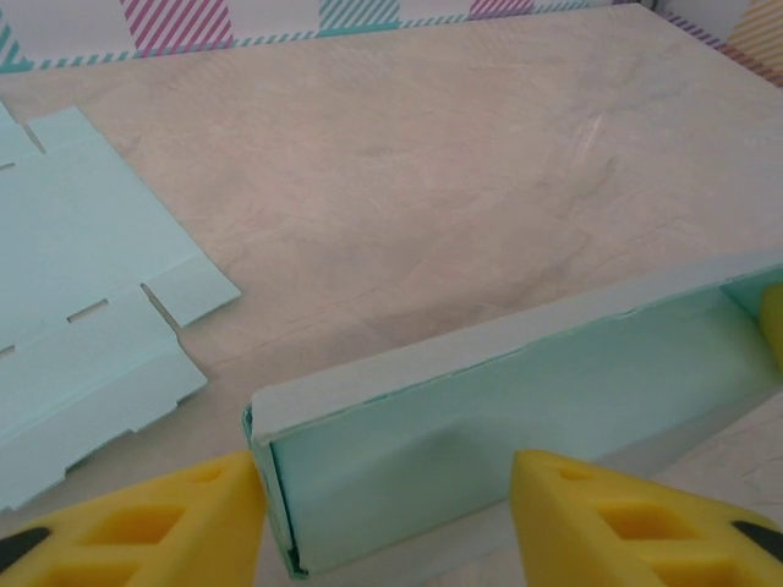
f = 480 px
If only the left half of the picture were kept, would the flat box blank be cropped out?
No
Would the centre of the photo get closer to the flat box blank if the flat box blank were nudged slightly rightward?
Yes
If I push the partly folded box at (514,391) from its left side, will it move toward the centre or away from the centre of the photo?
Away from the centre
